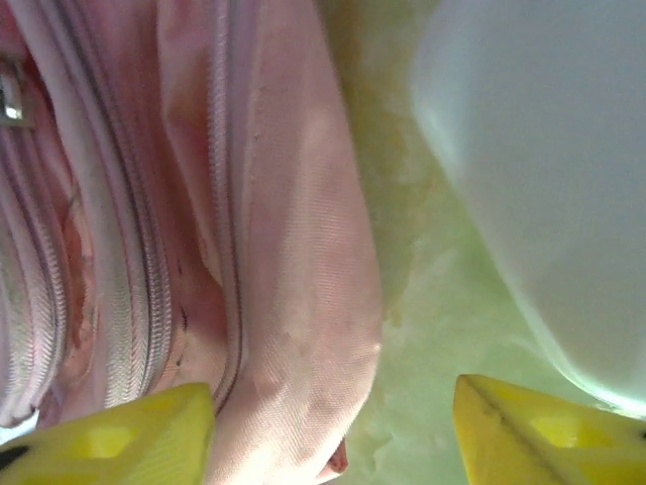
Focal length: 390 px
Input: Depth comparison between point (362, 102) and point (393, 389): which is farther?
Output: point (393, 389)
Input: From the camera's point of view, is point (370, 443) or point (411, 197) farther away?
Output: point (370, 443)
Input: How much more distant from the viewpoint is point (501, 286) than point (630, 427), in centimeters? Just the number.
Output: 4.6
Input: Distance from point (411, 197) to point (501, 286), in centimeters? Just the number.
Output: 3.6
Input: Please report the distance between the lens and point (381, 16). Measure in centimeters. Just the number.
Output: 10.5
